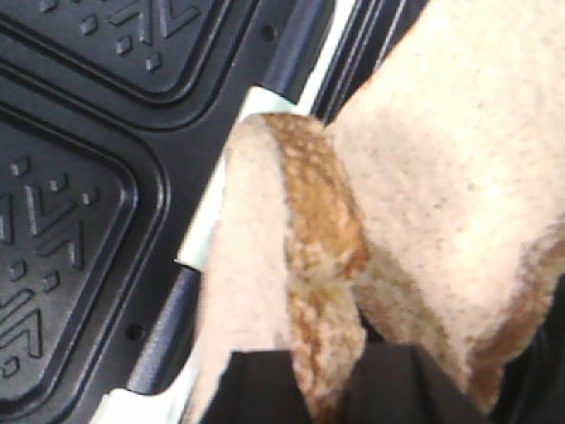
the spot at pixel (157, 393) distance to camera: 24.7 cm
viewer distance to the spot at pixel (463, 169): 16.0 cm
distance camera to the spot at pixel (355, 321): 11.0 cm
